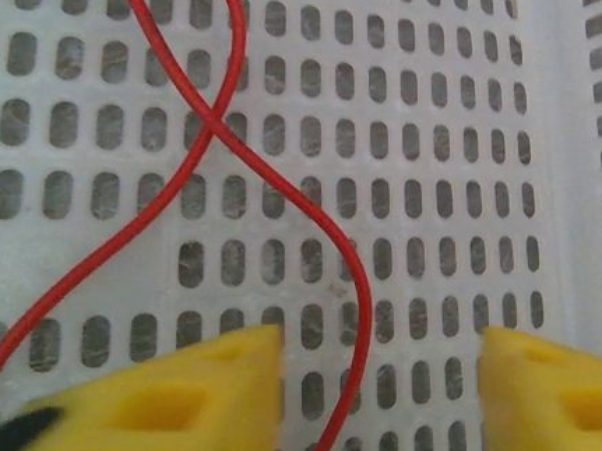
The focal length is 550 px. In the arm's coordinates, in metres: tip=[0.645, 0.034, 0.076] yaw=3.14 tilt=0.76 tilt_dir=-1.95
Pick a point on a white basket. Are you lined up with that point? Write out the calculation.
White basket: pixel (537, 32)
Where the gripper would land if it went straight down: (324, 332)
Gap right in the image ≈ 0.065 m
Gap up in the image ≈ 0.088 m
Image right, in the arm's axes = (cos(yaw), sin(yaw)) = (cos(3.14), sin(3.14)) = (-1.000, 0.002)
Image up, in the arm's axes = (-sin(yaw), cos(yaw)) = (-0.002, -1.000)
Move = gap right × image right + gap up × image up = 0.065 × (-1.000, 0.002) + 0.088 × (-0.002, -1.000) = (-0.065, -0.088) m
Goal = tip + move = (0.645, 0.034) + (-0.065, -0.088) = (0.580, -0.054) m
Distance to move = √((-0.065)² + (-0.088)²) = 0.109 m
Lined up (within 0.02 m)? 0.109 ≥ 0.02, so no
